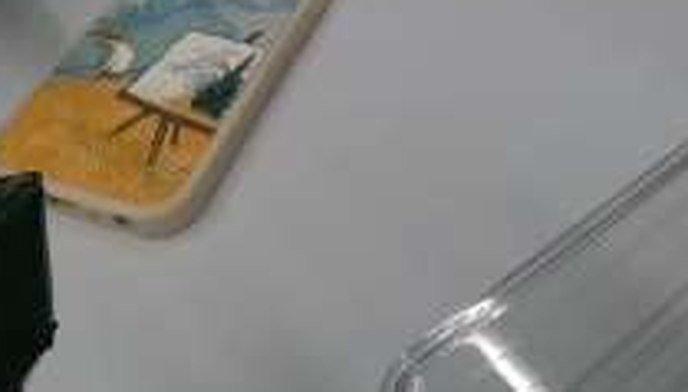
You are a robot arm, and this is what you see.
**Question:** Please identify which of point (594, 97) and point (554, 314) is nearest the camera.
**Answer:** Point (554, 314)

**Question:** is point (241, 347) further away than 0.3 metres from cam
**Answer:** No

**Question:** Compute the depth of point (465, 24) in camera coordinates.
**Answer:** Approx. 0.261 metres

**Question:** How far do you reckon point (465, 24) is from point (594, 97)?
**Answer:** Approx. 0.055 metres

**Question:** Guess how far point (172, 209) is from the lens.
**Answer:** Approx. 0.210 metres

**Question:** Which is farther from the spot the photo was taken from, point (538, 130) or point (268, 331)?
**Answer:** Point (538, 130)

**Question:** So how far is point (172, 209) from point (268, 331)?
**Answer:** Approx. 0.047 metres

